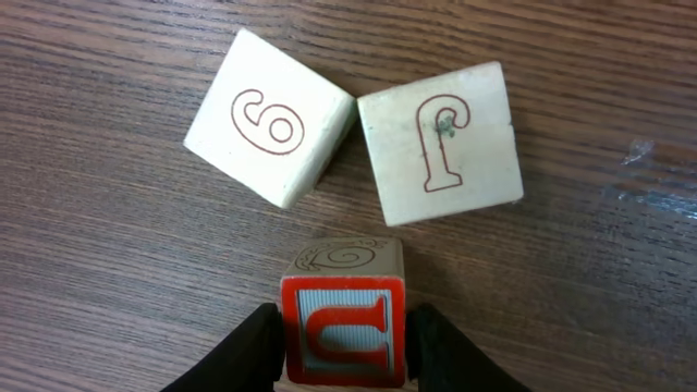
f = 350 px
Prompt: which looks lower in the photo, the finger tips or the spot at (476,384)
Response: The spot at (476,384).

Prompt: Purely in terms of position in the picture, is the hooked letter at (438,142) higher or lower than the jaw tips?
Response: Higher.

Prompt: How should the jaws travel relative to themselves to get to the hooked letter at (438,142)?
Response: 2.0 cm right, 5.0 cm up and 0.1 cm forward.

